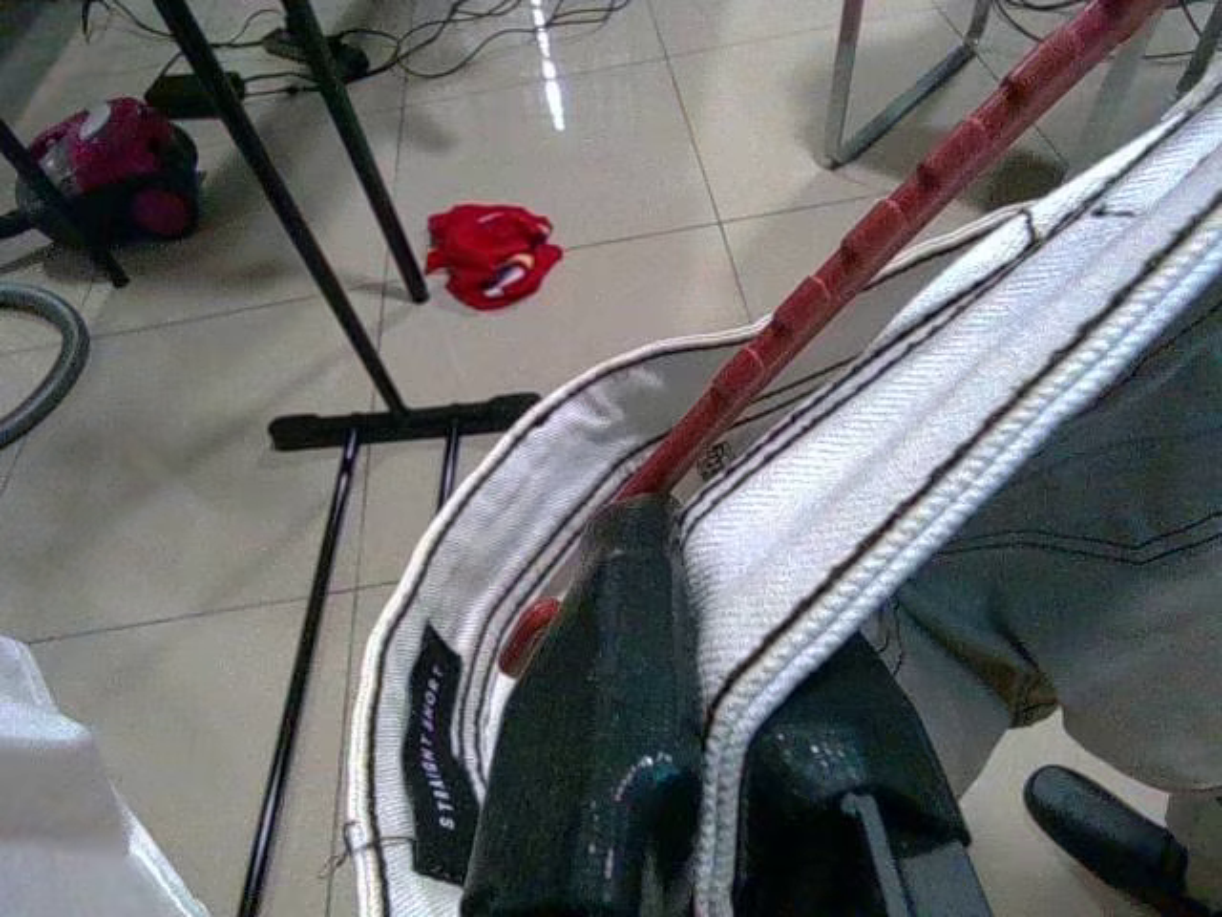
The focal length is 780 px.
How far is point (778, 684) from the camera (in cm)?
5.7
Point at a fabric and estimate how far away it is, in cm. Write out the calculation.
Location: (493, 249)
Edge pixels: (428, 257), (560, 257)
Size in pixels = 560 − 428 = 132 px
Physical size ≈ 19.4 cm
Depth = focal length × physical size / size in pixels = 780 × 19.4 / 132 = 114.6 cm
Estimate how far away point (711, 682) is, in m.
0.059
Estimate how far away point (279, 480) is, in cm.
96.6
